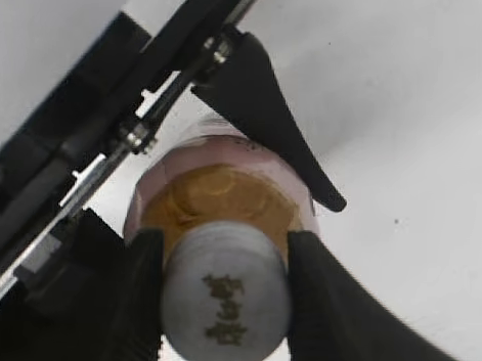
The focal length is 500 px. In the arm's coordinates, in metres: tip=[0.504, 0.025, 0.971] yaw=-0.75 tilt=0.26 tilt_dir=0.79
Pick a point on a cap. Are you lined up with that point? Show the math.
Cap: at (225, 297)
Spot straight below the gripper: (227, 270)
Gap right in the image ≈ -0.001 m
Gap up in the image ≈ 0.002 m
Image right, in the arm's axes = (cos(yaw), sin(yaw)) = (cos(-0.75), sin(-0.75)) = (0.732, -0.682)
Image up, in the arm's axes = (-sin(yaw), cos(yaw)) = (0.682, 0.732)
Move = gap right × image right + gap up × image up = -0.001 × (0.732, -0.682) + 0.002 × (0.682, 0.732) = (0.001, 0.002) m
New position = tip + move = (0.504, 0.025) + (0.001, 0.002) = (0.505, 0.027) m
Distance to move = √(0.001² + 0.002²) = 0.002 m
Lined up (within 0.02 m)? 0.002 < 0.02, so yes
